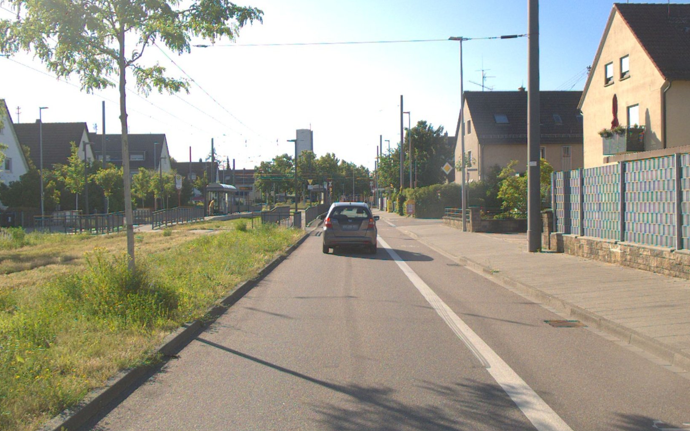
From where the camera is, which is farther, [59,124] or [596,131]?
[59,124]

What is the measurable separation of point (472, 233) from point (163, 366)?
2382 cm

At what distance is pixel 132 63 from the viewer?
31.6ft

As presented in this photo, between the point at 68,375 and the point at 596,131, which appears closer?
the point at 68,375

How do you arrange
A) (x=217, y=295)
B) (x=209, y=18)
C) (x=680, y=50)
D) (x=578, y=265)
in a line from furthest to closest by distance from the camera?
(x=680, y=50)
(x=578, y=265)
(x=217, y=295)
(x=209, y=18)

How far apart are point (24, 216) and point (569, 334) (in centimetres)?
4912

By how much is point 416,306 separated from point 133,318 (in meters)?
4.30

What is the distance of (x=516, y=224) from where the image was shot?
31.2m

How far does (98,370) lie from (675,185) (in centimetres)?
1061

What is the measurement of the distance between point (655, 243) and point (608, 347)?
664 cm

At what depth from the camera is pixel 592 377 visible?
616cm

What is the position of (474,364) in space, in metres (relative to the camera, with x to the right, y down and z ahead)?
(1.27, 1.40, 6.71)

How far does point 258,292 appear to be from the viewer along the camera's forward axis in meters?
11.8

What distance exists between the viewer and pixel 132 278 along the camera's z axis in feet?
30.2

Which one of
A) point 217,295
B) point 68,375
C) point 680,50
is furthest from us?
point 680,50

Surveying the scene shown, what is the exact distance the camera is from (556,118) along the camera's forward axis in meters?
60.6

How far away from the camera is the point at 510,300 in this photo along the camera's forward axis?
10918mm

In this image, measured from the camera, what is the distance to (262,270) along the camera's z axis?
14535 millimetres

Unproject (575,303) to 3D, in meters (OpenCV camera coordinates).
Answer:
(3.38, 1.24, 9.97)

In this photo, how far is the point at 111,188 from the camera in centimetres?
5797

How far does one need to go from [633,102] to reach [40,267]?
95.5ft

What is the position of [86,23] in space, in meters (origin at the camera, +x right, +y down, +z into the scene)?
(-3.01, -2.14, 8.00)

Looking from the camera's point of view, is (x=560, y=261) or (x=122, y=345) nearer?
(x=122, y=345)
